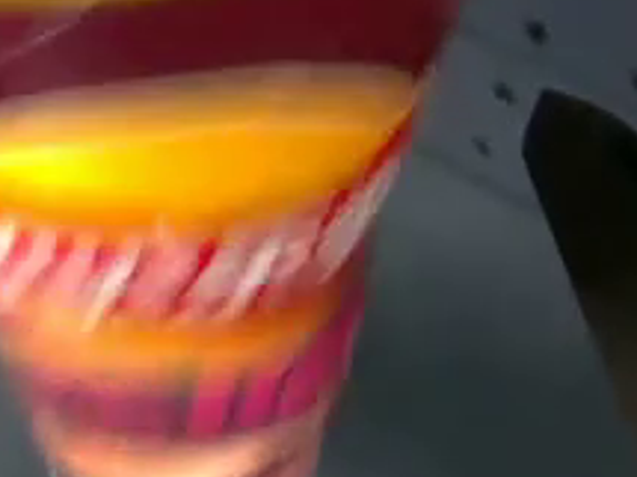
Give me the depth of the spot at (4, 285). I need it in m. Tell me briefly.
Answer:
It's about 0.098 m away.
Could you estimate how far the can seen at (167, 274) is from the camera in m? Tell me briefly.
Answer:
The can seen at (167, 274) sits about 0.093 m away.
Along the viewing direction, how far away is the spot at (211, 380) in m? Tell me briefly.
Answer:
About 0.117 m from the camera.
What's the camera's distance to the spot at (437, 274) in m? Tell me briefly.
Answer:
About 0.280 m.
Tell me the distance from the viewpoint to the spot at (170, 194). I need it in m. Tell me briefly.
Answer:
Somewhere near 0.082 m.
